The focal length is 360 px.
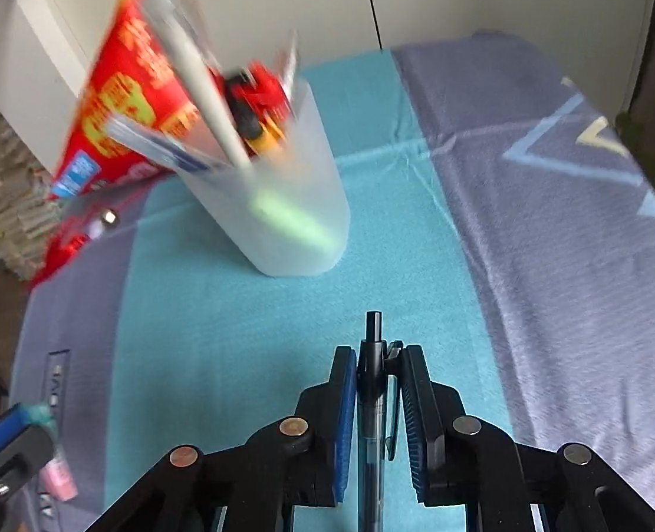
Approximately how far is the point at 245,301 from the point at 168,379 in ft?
0.242

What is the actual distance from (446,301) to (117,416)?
23.1 cm

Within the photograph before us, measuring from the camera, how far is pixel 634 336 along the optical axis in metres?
0.139

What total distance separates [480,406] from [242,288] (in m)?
0.158

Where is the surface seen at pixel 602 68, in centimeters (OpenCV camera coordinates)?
(52.5, -39.7, 48.0)

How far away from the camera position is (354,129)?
280mm

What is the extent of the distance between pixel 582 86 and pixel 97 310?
847mm

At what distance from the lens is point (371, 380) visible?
0.372ft

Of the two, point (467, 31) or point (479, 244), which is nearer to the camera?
point (479, 244)

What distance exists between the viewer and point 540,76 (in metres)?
0.261

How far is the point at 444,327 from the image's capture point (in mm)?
180

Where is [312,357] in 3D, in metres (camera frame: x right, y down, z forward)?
(-0.009, 0.049, 0.193)

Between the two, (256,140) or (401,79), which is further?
(401,79)

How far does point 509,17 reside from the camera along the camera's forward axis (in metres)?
0.444

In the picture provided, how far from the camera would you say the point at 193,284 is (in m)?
0.245

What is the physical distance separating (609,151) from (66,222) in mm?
549

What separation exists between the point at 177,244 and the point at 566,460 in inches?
11.00

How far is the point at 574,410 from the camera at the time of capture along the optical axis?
135 millimetres

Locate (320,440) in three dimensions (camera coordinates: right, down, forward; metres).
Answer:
(-0.003, 0.040, 0.077)

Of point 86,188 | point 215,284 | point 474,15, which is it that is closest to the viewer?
point 215,284

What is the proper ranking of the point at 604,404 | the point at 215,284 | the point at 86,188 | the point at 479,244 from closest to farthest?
the point at 604,404
the point at 479,244
the point at 215,284
the point at 86,188

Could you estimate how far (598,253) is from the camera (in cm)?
17.0

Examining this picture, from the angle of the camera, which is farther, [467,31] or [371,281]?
[467,31]
